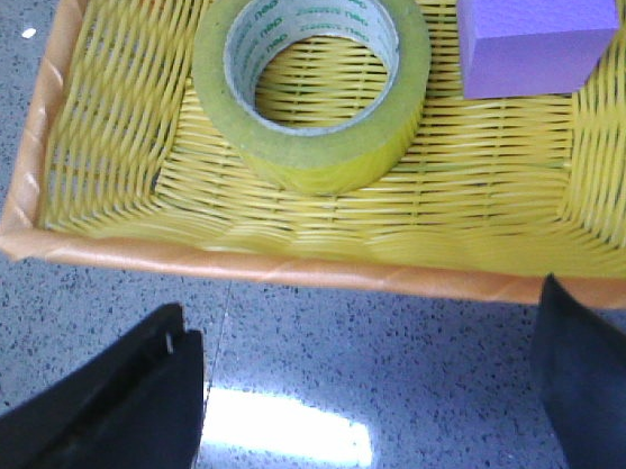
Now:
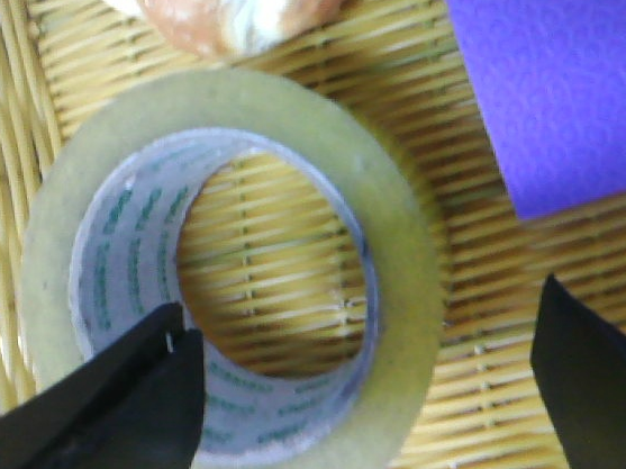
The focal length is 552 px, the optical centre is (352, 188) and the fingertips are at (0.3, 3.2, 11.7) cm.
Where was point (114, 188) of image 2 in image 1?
out of view
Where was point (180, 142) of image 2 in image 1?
out of view
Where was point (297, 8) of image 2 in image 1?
out of view
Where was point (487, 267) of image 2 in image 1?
[439, 128]
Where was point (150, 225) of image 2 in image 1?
[264, 39]
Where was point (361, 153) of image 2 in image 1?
[409, 6]
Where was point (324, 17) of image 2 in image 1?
out of view
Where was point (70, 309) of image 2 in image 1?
[226, 39]
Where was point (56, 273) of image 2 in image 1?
[226, 20]
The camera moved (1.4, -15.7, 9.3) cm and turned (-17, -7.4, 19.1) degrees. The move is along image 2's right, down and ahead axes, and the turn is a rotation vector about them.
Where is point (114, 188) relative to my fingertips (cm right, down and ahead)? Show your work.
Match in image 1: out of view, so can't triangulate
Depth by eye ≈ 14.3 cm
Right of the camera = (x − centre x) × depth ÷ focal length = (114 − 352) × 14.3 ÷ 552 = -6.2 cm
Down from the camera = (y − centre y) × depth ÷ focal length = (188 − 188) × 14.3 ÷ 552 = 0.0 cm
Offset = (right, down, depth) − fingertips = (-6.2, 0.0, 14.3) − (0.3, 3.2, 11.7) = (-6.5, -3.2, 2.6) cm
Would closing now pinch that exact spot? no
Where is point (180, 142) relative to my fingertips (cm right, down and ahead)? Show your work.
Match in image 1: out of view, so can't triangulate
Depth by eye ≈ 14.0 cm
Right of the camera = (x − centre x) × depth ÷ focal length = (180 − 352) × 14.0 ÷ 552 = -4.4 cm
Down from the camera = (y − centre y) × depth ÷ focal length = (142 − 188) × 14.0 ÷ 552 = -1.2 cm
Offset = (right, down, depth) − fingertips = (-4.4, -1.2, 14.0) − (0.3, 3.2, 11.7) = (-4.7, -4.4, 2.3) cm
Would closing now pinch that exact spot? no
